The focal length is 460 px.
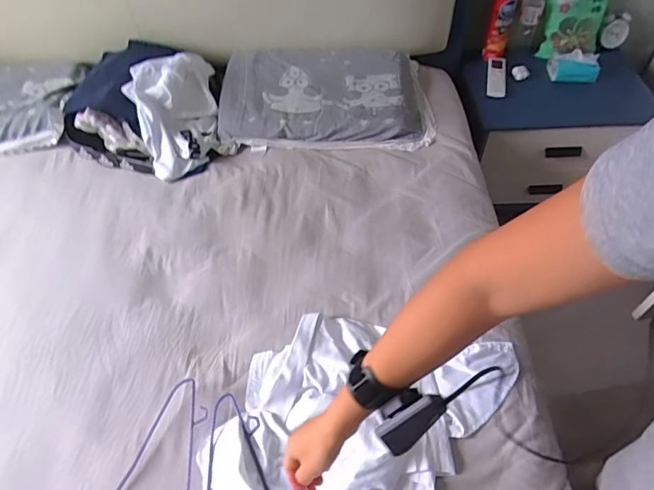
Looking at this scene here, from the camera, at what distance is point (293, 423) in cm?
73.2

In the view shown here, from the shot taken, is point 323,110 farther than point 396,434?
Yes

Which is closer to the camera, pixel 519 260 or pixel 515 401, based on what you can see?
pixel 519 260

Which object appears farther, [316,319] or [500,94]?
[500,94]

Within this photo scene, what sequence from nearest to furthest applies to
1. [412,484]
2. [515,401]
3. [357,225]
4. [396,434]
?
[396,434] < [412,484] < [515,401] < [357,225]

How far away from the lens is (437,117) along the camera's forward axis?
1187mm

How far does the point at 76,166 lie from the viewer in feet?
3.81

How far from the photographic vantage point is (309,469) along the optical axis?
0.49 meters

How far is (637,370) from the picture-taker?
1.40 m

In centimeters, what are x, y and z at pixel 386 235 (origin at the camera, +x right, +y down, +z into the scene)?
(12.8, -2.1, 99.1)

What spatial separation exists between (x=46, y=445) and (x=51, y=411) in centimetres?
5.5

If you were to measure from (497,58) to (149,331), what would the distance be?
3.940ft

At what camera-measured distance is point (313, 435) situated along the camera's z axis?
0.49 metres

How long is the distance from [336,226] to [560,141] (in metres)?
0.73

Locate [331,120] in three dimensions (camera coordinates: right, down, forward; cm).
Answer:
(1.2, -32.0, 118.0)

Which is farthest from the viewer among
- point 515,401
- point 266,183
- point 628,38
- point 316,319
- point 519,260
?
point 628,38

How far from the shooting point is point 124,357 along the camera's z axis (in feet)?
2.79

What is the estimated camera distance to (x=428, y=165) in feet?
3.67

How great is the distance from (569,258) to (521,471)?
0.55m

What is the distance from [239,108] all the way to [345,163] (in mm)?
318

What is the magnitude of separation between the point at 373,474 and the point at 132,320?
0.53 m

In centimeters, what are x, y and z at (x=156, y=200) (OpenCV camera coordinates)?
(-40.3, -10.5, 108.5)

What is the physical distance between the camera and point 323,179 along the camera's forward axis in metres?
1.12
